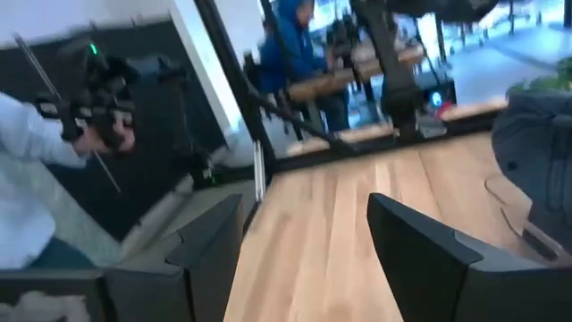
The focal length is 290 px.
Q: Is the grey hat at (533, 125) left or right of the robot hand?
A: Right
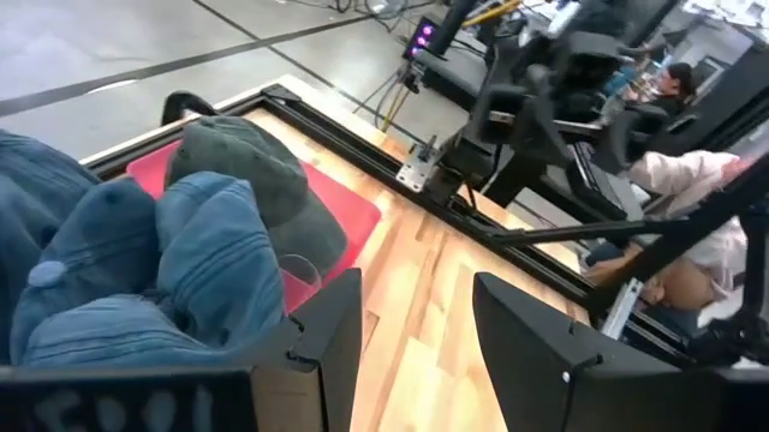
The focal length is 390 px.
Q: Is the brim left or right of the robot hand?
A: Left
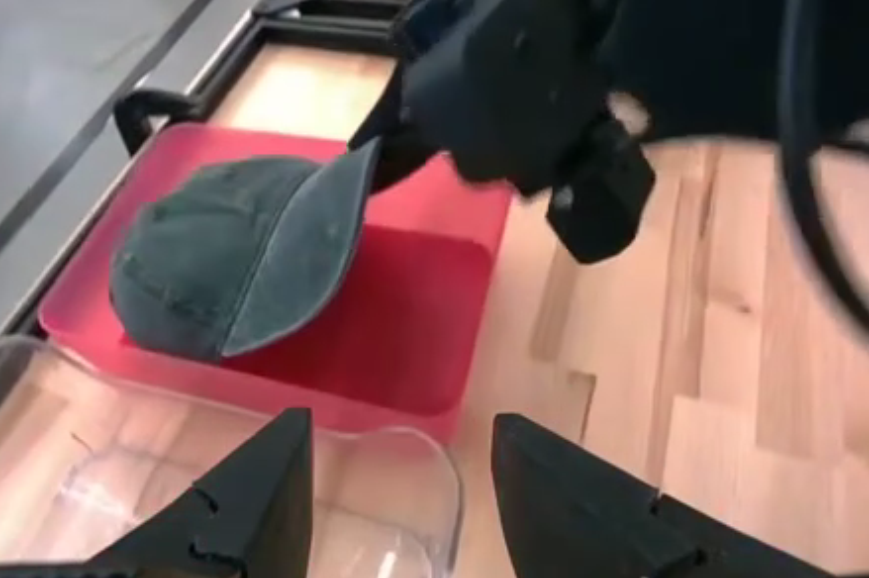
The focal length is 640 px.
Q: Is the hat left or right of the robot hand?
A: Left
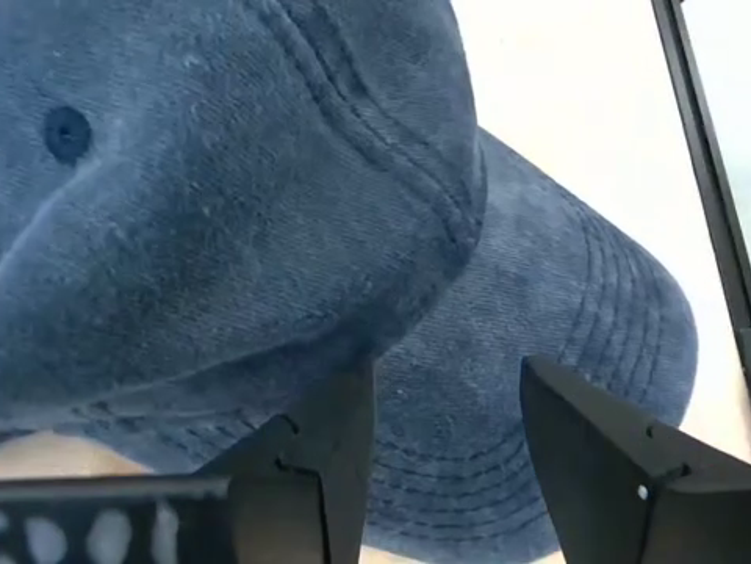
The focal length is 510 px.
Q: Is the blue hat left or right of the robot hand?
A: Left
